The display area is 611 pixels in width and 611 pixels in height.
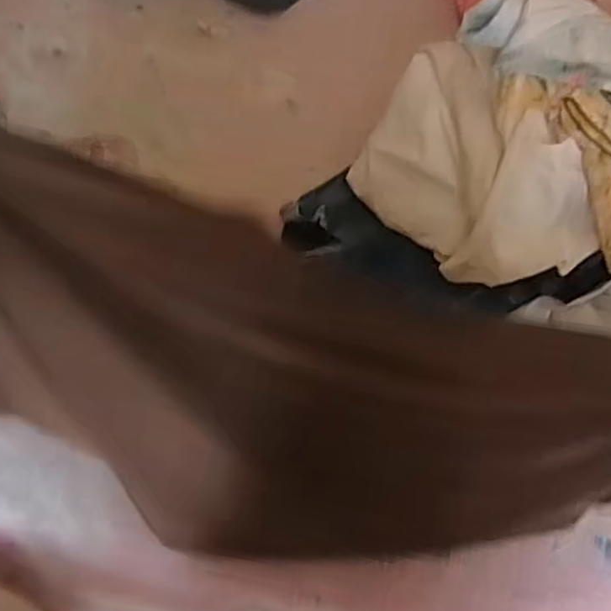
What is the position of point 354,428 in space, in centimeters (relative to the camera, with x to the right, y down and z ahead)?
(5.3, 13.9, 70.1)

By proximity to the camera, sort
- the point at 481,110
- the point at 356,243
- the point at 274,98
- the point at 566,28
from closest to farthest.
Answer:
the point at 566,28 < the point at 481,110 < the point at 356,243 < the point at 274,98

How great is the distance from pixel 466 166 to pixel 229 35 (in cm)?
56.6

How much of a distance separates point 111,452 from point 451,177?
470mm

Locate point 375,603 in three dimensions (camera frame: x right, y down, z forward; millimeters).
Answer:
(72, 317, 648)

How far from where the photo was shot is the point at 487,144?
0.68 meters

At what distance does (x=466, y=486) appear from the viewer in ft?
2.17

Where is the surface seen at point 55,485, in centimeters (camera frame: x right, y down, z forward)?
(-28.7, 20.6, 67.2)

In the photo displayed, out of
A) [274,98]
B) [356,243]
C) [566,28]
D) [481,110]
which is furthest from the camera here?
[274,98]

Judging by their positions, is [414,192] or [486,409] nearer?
[486,409]

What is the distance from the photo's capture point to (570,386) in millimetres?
631

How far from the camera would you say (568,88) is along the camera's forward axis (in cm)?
64.6

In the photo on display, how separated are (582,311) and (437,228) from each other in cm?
21.8

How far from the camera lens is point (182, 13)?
1.09 meters

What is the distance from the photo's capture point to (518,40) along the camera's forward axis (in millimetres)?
626

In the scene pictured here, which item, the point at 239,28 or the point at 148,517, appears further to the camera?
the point at 239,28

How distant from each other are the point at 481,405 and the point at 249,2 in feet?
2.67

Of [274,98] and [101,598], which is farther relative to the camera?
[274,98]

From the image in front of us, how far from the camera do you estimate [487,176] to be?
0.67 metres

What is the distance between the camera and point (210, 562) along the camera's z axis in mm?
654

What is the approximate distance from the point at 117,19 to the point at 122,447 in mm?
815

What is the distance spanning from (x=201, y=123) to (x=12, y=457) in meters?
0.57

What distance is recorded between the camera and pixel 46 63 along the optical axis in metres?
1.03
